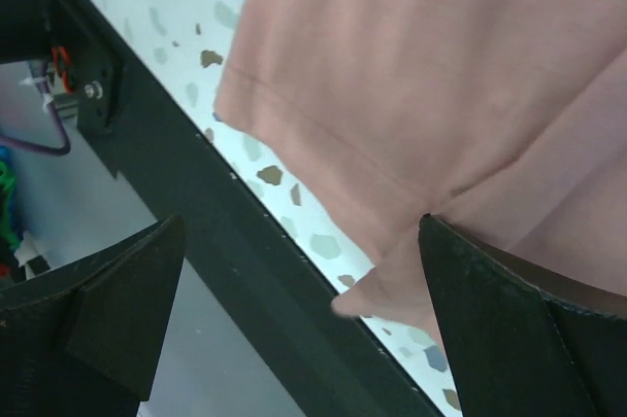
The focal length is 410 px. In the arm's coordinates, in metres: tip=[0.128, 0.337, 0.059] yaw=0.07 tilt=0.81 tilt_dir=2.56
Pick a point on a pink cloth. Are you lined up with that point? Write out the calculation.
Pink cloth: at (422, 67)
Where the gripper would land if it went straight down: (366, 184)
Error right in the picture ≈ 0.019 m
Error up in the picture ≈ 0.053 m
Picture right, in the arm's axes = (cos(yaw), sin(yaw)) = (cos(0.07), sin(0.07)) = (0.998, 0.070)
Picture up, in the arm's axes = (-sin(yaw), cos(yaw)) = (-0.070, 0.998)
Move = error right × picture right + error up × picture up = 0.019 × (0.998, 0.070) + 0.053 × (-0.070, 0.998) = (0.015, 0.054) m
New position = tip + move = (0.128, 0.337) + (0.015, 0.054) = (0.143, 0.391) m
Distance to move = √(0.015² + 0.054²) = 0.056 m
Lined up (within 0.02 m)? 0.056 ≥ 0.02, so no
